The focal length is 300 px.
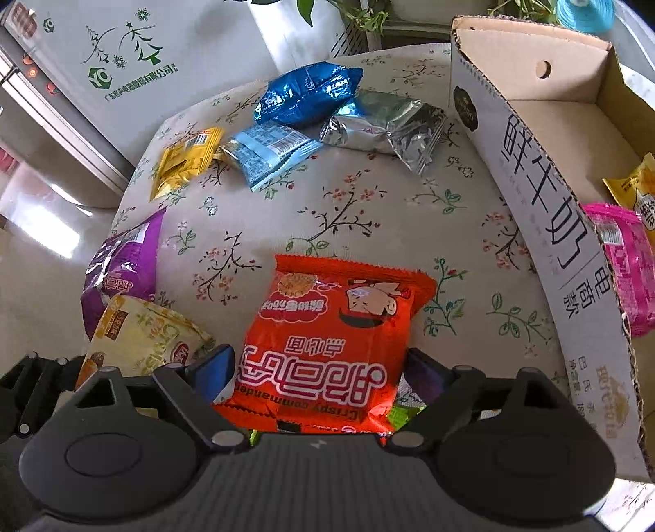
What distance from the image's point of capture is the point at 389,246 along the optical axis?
0.184 m

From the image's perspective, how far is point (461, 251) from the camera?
171 mm

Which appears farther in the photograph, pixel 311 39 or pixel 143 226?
pixel 311 39

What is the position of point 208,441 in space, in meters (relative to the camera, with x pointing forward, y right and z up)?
(0.054, -0.023, -0.034)

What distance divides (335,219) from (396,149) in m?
0.066

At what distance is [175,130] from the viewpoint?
0.330 m

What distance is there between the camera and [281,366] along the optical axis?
11.8cm

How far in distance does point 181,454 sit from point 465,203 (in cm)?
20.2

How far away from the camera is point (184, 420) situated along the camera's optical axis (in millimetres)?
62

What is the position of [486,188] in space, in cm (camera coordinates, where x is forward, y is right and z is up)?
(18.3, 11.7, 6.3)

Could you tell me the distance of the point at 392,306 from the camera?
4.93 inches

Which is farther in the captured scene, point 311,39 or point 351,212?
point 311,39

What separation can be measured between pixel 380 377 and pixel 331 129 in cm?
18.9

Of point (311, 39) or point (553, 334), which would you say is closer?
point (553, 334)

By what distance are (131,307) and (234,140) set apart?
0.163 metres

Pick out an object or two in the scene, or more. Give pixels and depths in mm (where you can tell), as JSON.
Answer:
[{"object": "pink packet", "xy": [626, 262]}, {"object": "open cardboard box", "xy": [532, 197], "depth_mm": 132}, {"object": "floral tablecloth", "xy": [369, 197], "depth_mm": 203}, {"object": "red packet", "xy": [328, 327], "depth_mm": 124}]

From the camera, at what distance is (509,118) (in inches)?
5.03

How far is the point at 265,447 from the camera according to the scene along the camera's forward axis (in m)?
0.053
